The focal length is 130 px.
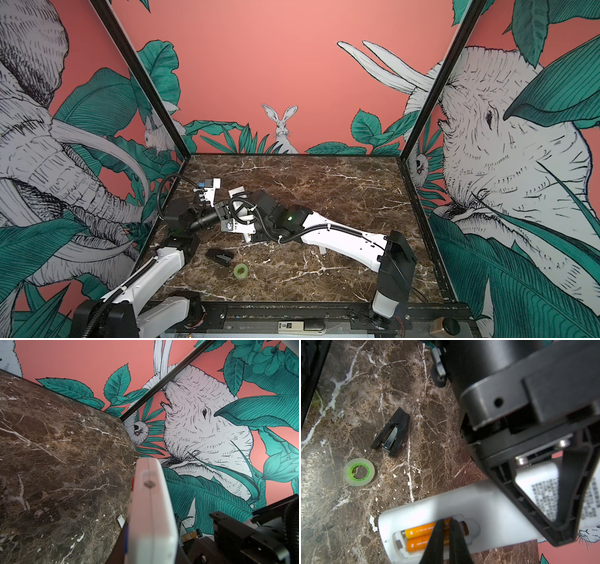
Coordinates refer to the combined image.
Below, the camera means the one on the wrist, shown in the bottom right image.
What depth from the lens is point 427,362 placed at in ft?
1.276

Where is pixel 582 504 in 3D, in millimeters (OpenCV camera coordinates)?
(80, 30, 78)

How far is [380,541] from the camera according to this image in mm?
238

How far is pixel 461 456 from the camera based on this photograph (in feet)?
1.253

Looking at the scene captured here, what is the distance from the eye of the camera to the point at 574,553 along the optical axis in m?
0.428

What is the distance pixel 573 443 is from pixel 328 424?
13.56 inches

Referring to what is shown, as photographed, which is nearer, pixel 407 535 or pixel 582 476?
pixel 582 476

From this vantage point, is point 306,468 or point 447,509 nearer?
point 447,509

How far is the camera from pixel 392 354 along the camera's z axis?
33.3 centimetres

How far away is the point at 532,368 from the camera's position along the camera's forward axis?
4.3cm

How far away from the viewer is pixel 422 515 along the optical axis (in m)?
0.096

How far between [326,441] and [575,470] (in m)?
0.342

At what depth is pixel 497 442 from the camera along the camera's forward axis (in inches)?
2.48

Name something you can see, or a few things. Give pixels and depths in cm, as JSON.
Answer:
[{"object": "remote control", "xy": [422, 506], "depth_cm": 9.9}, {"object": "green tape roll", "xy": [358, 472], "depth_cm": 23.8}]

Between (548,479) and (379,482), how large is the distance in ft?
0.915

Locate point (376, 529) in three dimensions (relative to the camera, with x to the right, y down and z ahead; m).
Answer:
(-0.146, 0.143, 0.239)

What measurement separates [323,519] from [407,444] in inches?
7.77

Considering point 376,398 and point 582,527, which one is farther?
point 376,398
